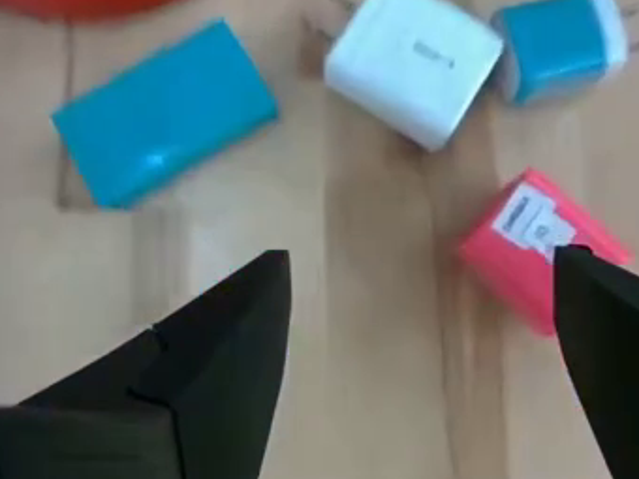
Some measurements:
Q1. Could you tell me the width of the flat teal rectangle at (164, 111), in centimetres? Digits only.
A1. 3.8

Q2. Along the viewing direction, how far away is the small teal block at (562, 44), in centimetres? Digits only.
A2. 19.7

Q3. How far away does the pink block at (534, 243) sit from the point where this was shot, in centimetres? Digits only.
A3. 18.4

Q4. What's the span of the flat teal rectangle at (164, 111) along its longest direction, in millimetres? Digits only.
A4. 66

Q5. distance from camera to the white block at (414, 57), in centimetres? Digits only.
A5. 19.6

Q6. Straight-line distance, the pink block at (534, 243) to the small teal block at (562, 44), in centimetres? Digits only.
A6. 6.5

